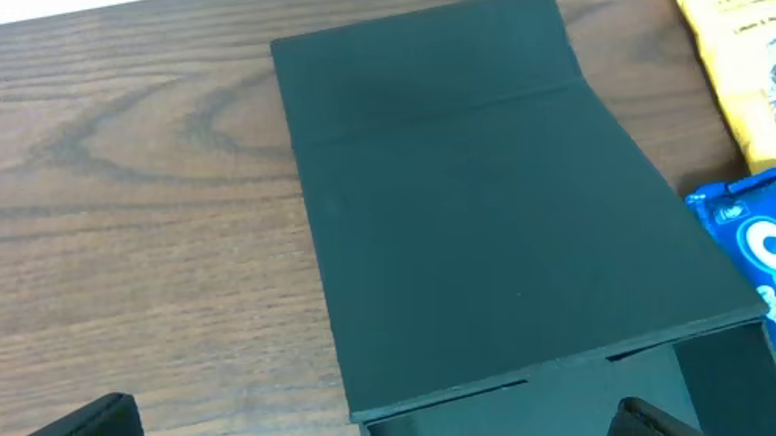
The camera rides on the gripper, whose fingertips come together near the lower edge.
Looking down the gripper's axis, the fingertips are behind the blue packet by 205 mm.
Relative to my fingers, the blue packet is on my right.
